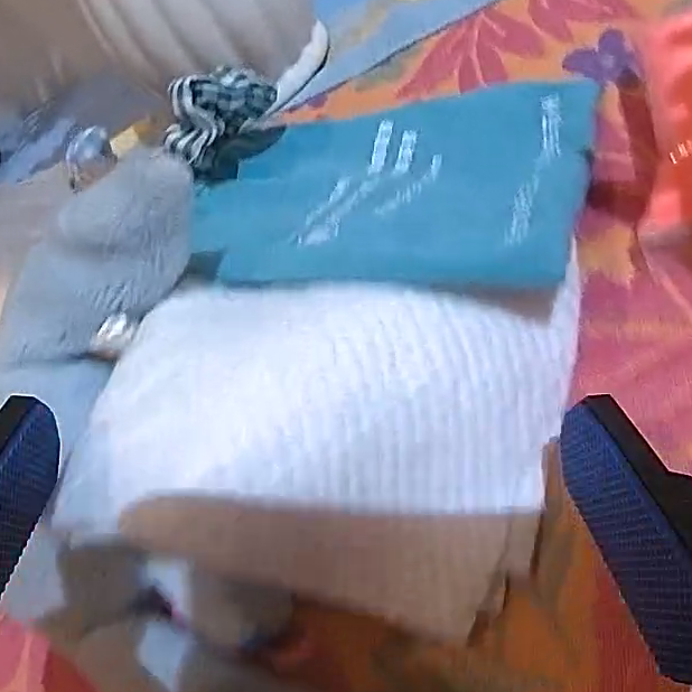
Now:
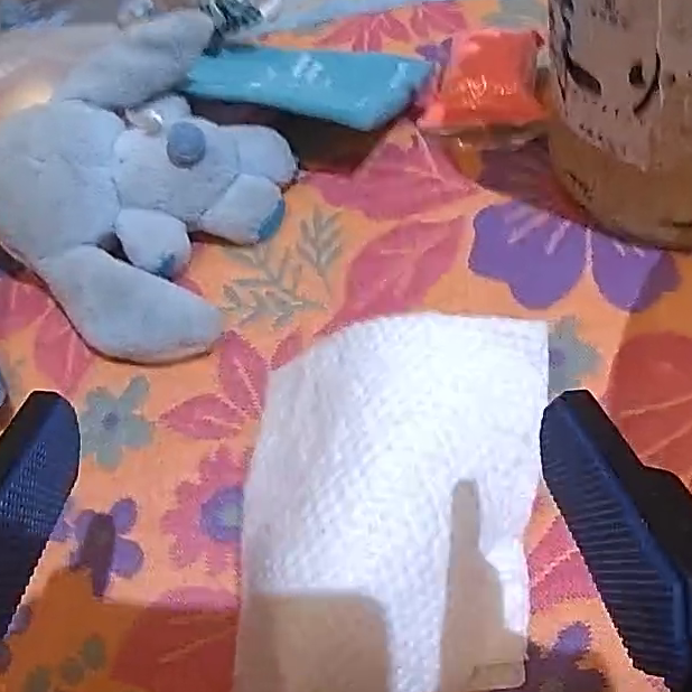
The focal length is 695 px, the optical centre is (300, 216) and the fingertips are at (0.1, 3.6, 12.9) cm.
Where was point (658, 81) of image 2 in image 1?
out of view
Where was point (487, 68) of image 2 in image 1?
out of view
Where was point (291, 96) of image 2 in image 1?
[397, 261]
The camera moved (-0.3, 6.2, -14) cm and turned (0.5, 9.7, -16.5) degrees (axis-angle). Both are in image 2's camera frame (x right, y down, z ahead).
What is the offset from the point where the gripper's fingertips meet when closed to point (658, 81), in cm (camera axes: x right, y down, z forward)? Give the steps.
Match in image 1: out of view, so can't triangulate
Depth by eye: about 18.4 cm
Right of the camera: about 10.7 cm
Down from the camera: about -4.0 cm
From the fingertips = (right, down, depth) - fingertips = (10.7, -4.0, 18.4) - (0.1, 3.6, 12.9) = (10.6, -7.6, 5.5) cm
Between the fingers? no
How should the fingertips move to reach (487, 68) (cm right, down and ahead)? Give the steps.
Match in image 1: out of view, so can't triangulate
Depth by eye: about 28.6 cm
Right of the camera: about 8.0 cm
Down from the camera: about -6.4 cm
From the fingertips = (right, down, depth) - fingertips = (8.0, -6.4, 28.6) - (0.1, 3.6, 12.9) = (7.9, -10.0, 15.7) cm
Between the fingers? no
